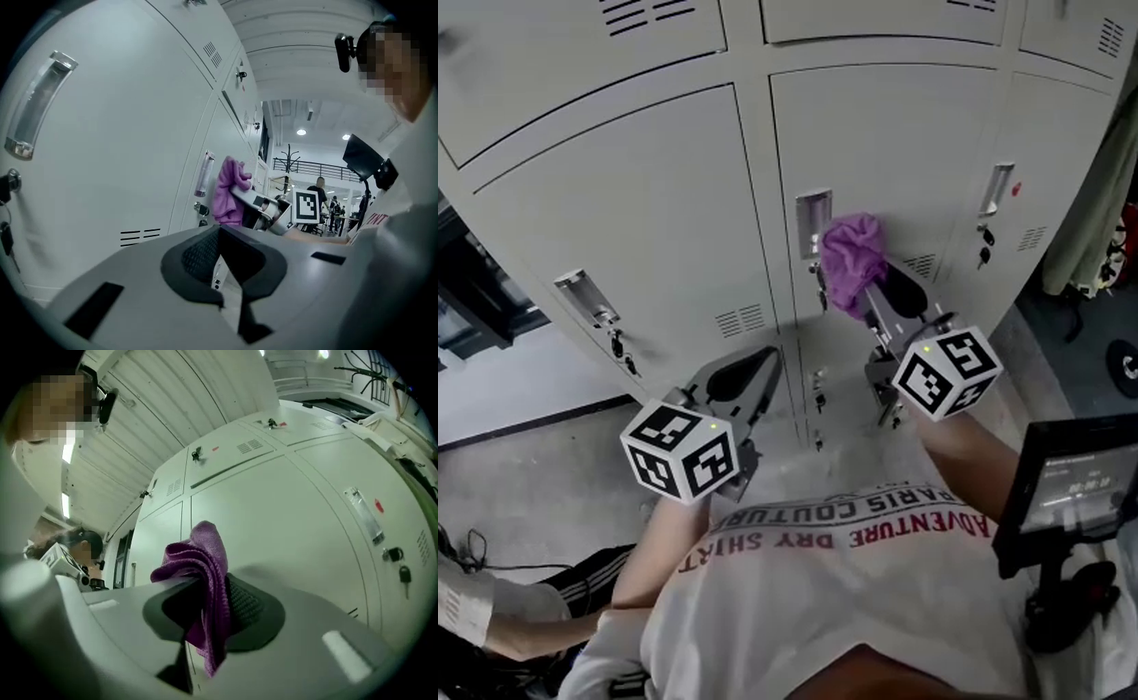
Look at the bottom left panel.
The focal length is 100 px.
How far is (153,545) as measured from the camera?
270 mm

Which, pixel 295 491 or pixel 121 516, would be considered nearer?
pixel 295 491

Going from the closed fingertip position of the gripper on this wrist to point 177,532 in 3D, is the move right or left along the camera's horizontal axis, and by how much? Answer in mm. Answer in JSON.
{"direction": "left", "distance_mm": 92}

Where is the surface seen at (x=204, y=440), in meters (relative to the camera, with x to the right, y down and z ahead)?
(-0.065, -0.422, 0.448)

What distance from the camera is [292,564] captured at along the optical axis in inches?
4.70

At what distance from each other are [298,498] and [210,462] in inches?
10.73

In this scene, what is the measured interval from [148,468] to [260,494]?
2.111 m

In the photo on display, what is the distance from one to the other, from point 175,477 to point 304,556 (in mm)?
470

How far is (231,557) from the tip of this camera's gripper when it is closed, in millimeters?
64

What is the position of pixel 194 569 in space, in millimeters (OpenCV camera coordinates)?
(-22, 46, 95)

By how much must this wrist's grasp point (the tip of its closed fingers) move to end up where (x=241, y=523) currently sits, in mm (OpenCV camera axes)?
(49, -51, 74)

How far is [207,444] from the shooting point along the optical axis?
0.401 meters

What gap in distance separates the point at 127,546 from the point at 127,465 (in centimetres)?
208.5

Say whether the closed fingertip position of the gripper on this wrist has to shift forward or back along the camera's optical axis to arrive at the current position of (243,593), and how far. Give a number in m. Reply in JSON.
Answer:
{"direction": "back", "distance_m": 0.038}

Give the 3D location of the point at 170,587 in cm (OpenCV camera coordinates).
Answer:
(-3.6, 5.0, 6.8)

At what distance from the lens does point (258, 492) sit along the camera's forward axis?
19.1 cm

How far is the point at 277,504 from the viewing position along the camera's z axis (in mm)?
164

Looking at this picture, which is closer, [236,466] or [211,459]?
[236,466]

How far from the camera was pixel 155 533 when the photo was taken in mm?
290

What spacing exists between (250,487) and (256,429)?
0.314 meters

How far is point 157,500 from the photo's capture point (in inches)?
15.21

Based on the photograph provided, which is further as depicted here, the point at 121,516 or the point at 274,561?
the point at 121,516

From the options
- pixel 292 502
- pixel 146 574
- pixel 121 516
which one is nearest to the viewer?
pixel 292 502

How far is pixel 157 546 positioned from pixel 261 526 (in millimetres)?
268

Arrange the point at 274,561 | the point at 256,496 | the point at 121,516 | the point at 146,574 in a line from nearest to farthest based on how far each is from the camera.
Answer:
the point at 274,561 < the point at 256,496 < the point at 146,574 < the point at 121,516

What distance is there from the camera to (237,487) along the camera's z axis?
21.9 centimetres

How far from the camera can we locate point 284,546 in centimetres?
13.4
